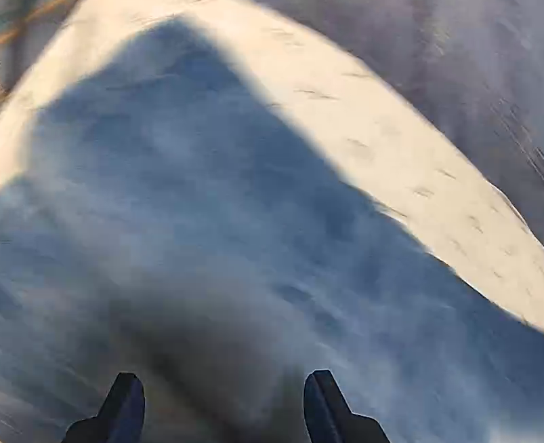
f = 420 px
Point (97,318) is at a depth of 11.9 centimeters.
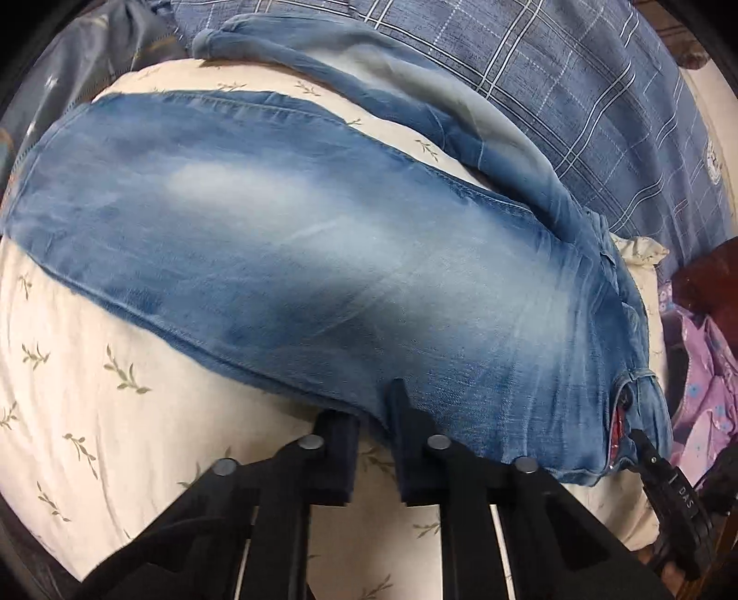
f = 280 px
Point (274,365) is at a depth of 9.1 centimeters.
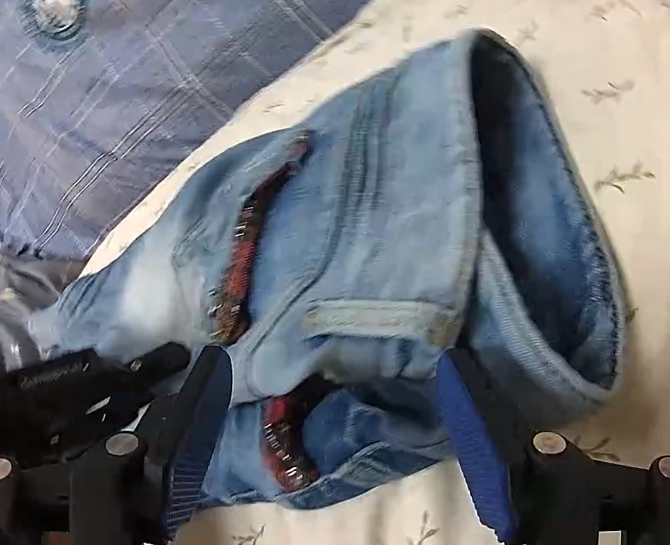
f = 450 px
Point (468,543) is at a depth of 12.0 centimeters.
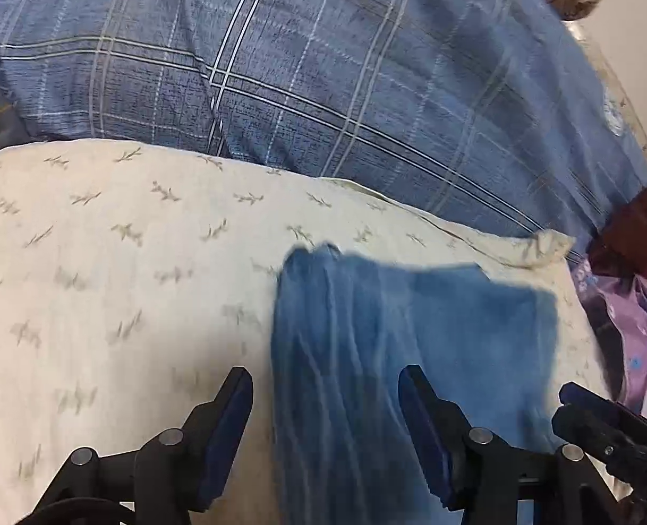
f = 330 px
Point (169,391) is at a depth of 18.3 centimeters.
